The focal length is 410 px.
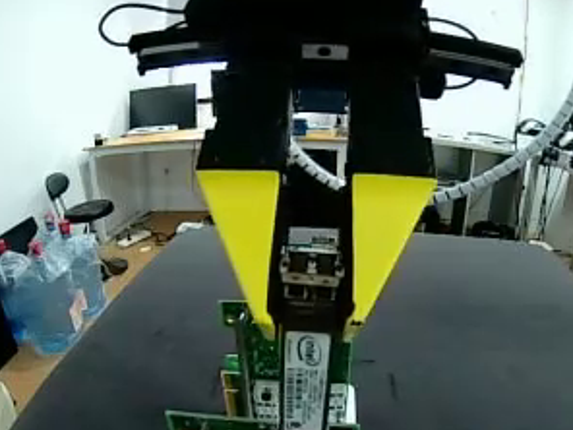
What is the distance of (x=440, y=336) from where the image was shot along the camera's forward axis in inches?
15.97

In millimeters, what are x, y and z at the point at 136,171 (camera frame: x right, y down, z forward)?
(-1272, -415, 3316)

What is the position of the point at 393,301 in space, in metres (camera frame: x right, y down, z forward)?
(0.132, 0.104, 0.480)

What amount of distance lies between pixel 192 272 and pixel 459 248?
43.8 cm

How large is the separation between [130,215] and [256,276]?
3399 millimetres

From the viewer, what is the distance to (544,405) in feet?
0.934

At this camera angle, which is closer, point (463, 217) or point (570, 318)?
point (570, 318)

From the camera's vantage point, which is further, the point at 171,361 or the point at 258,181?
the point at 171,361

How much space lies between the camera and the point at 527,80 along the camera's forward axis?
2568 millimetres

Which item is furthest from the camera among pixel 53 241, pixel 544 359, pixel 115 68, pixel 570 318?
pixel 115 68

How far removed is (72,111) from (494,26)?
3.007 meters

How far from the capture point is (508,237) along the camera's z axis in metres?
2.367

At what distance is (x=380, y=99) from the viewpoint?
14.0cm

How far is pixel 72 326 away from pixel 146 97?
6.774ft

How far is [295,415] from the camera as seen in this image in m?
0.112

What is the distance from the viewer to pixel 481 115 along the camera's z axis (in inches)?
107.23

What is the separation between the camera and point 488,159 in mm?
2529

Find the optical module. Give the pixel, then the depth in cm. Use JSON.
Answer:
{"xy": [310, 264], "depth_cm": 11.9}
